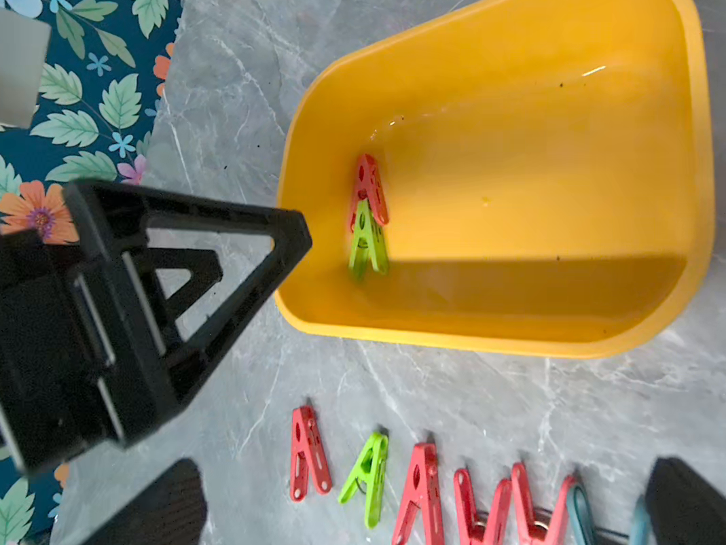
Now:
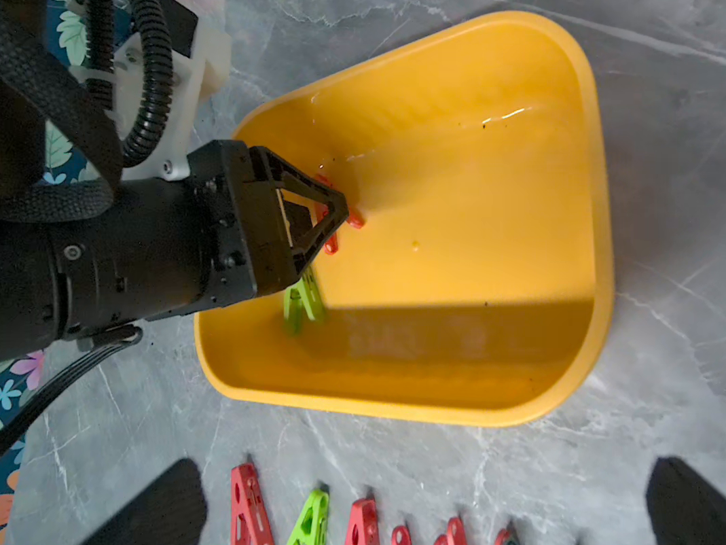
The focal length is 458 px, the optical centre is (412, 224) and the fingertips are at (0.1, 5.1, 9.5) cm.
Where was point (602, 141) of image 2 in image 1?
[706, 87]
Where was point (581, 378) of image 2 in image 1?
[658, 329]
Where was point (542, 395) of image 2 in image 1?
[614, 339]
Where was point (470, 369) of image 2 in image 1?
[538, 319]
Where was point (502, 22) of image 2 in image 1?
out of view
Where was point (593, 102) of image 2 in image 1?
[697, 44]
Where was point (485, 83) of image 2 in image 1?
[570, 38]
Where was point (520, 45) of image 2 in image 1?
out of view
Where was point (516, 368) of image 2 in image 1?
[587, 320]
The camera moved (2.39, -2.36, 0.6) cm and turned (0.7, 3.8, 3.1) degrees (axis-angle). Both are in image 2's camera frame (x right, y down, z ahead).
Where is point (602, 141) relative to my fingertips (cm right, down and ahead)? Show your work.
Match in image 1: (706, 87)
Lens distortion: small, but non-square pixels can throw off triangulation
Depth by eye ≈ 17.1 cm
Right of the camera ≈ 7.1 cm
Down from the camera ≈ -2.9 cm
From the fingertips = (right, down, depth) - fingertips = (7.1, -2.9, 17.1) - (0.1, 5.1, 9.5) = (7.0, -8.0, 7.6) cm
Between the fingers? no
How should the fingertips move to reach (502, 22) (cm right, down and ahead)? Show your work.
Match in image 1: out of view, so can't triangulate
Depth by eye ≈ 20.5 cm
Right of the camera ≈ 4.0 cm
Down from the camera ≈ -8.4 cm
From the fingertips = (right, down, depth) - fingertips = (4.0, -8.4, 20.5) - (0.1, 5.1, 9.5) = (3.9, -13.5, 11.0) cm
Between the fingers? no
